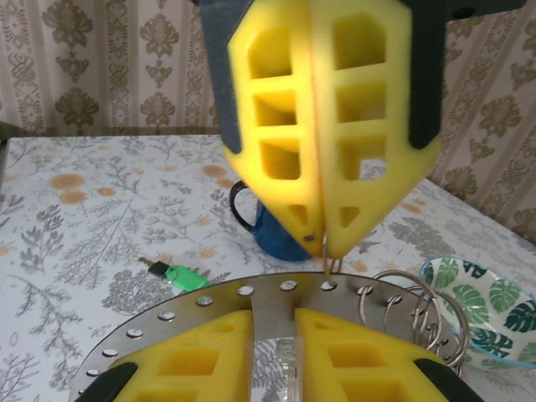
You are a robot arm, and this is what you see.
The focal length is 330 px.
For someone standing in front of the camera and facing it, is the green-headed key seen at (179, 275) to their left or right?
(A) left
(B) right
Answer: B
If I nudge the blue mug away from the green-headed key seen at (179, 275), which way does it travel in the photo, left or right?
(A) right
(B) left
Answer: A
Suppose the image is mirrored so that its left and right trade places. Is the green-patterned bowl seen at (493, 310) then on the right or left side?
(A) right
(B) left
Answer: B
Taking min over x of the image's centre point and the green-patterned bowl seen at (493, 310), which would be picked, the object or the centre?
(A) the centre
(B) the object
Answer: A
